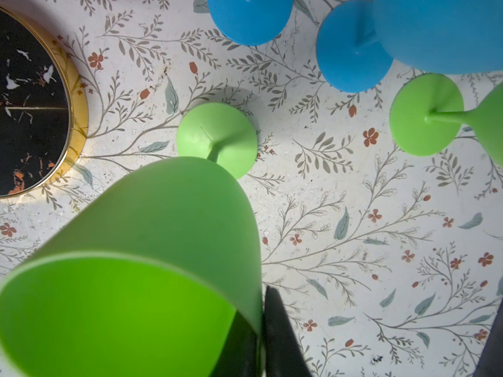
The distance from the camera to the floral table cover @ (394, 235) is 10.3 in.
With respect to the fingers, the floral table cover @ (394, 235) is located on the right.
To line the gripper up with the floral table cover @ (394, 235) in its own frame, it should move 5.8 in to the right and 3.7 in down.
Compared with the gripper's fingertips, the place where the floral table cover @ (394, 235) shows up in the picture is higher.
